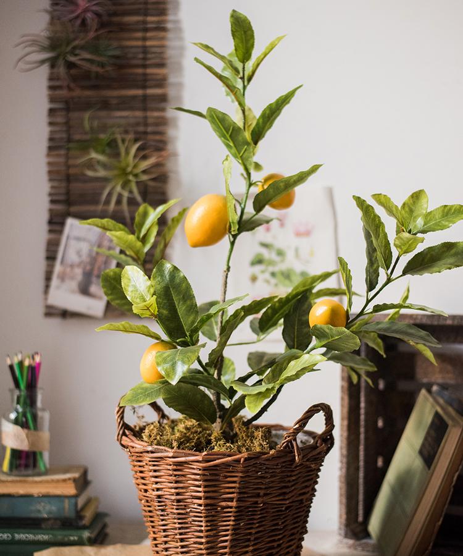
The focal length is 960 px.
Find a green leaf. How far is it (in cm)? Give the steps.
Location: (174, 301)
Endpoints: (164, 260), (183, 338)
Size in the image = √((183 − 164)² + (338 − 260)²) = 80 px
True size ≈ 10.0 cm
Distance from the camera = focal length × true size ÷ size in the image = 960 × 10.0 ÷ 80 = 120.0 cm
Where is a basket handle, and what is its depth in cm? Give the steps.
Location: (302, 424)
Endpoints: (276, 449), (332, 413)
Size in the image = √((332 − 276)² + (449 − 413)²) = 67 px
True size ≈ 8.2 cm
Distance from the camera = focal length × true size ÷ size in the image = 960 × 8.2 ÷ 67 = 117.5 cm
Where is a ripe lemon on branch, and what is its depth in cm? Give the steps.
Location: (207, 221)
Endpoints: (195, 246), (219, 195)
Size in the image = √((219 − 195)² + (246 − 195)²) = 56 px
True size ≈ 7.3 cm
Distance from the camera = focal length × true size ÷ size in the image = 960 × 7.3 ÷ 56 = 125.1 cm
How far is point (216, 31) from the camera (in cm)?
174.4
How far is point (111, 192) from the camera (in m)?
1.758
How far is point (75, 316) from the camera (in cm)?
175.6
